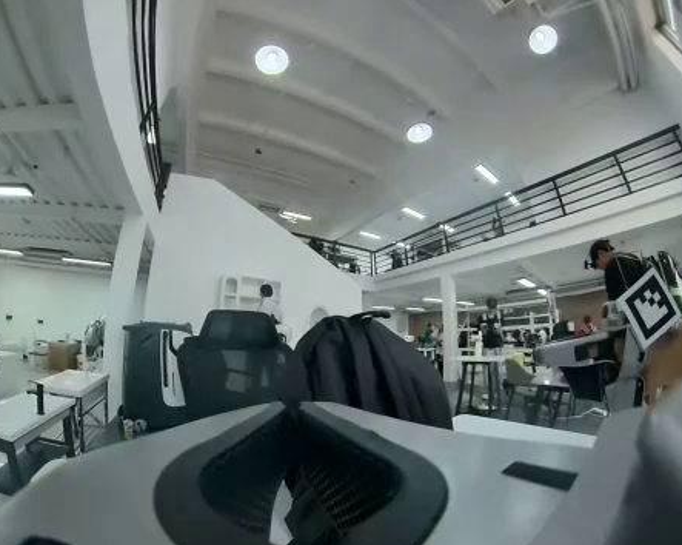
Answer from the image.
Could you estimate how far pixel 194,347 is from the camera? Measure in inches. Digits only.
29.5
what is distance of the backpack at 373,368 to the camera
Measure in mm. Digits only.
328
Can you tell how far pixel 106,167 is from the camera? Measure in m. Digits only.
1.240
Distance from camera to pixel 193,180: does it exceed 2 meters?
Yes
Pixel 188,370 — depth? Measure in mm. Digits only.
694
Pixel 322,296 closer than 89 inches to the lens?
No
